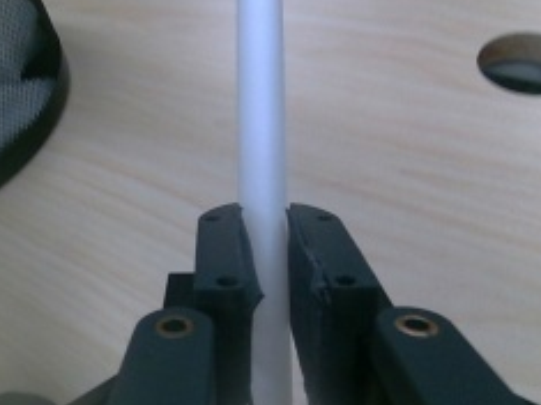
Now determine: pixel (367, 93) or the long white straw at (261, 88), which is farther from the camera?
pixel (367, 93)
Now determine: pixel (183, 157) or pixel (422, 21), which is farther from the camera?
pixel (422, 21)
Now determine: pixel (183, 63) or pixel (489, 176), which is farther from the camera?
pixel (183, 63)
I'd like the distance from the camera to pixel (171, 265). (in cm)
about 22.4 cm
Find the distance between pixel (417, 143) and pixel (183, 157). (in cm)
about 11.8 cm
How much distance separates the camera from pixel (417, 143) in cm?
about 25.3 cm
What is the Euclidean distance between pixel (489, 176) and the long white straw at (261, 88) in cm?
about 16.7 cm
